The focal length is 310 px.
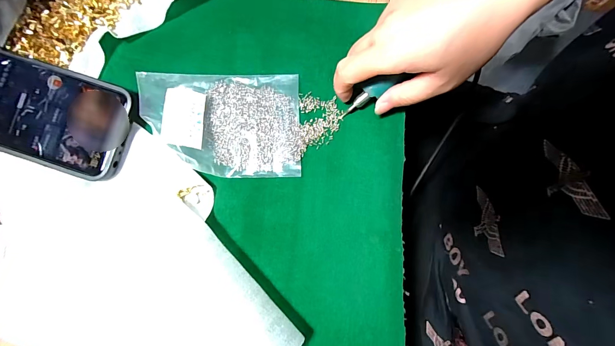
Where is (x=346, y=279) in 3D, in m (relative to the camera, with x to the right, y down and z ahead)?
(0.031, 0.086, 0.245)

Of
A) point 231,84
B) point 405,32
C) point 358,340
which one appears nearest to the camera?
point 405,32

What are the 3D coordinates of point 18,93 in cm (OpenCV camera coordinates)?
(-23.3, -6.4, 24.7)

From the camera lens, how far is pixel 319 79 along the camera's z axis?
0.28 metres

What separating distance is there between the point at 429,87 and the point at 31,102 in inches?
12.28

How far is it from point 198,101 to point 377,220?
0.585 ft

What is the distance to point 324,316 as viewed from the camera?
240 millimetres

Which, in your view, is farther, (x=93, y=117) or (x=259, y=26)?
(x=259, y=26)

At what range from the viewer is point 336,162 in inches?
10.38

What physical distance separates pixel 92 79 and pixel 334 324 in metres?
0.28

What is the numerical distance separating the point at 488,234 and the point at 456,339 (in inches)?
6.29

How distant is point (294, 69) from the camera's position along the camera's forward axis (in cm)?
27.6

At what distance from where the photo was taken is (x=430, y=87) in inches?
8.62

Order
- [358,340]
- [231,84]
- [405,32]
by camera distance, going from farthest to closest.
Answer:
1. [231,84]
2. [358,340]
3. [405,32]

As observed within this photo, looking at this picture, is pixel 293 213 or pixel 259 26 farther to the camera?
pixel 259 26

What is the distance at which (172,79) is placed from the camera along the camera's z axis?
0.26m

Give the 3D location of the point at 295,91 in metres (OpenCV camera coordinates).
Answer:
(-0.010, -0.072, 0.270)

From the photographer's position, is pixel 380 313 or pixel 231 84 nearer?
pixel 380 313

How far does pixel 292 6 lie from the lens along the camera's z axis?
0.951 feet

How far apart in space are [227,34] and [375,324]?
28.1 centimetres

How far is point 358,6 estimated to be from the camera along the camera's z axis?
29.0 centimetres

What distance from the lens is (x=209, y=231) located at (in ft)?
0.76
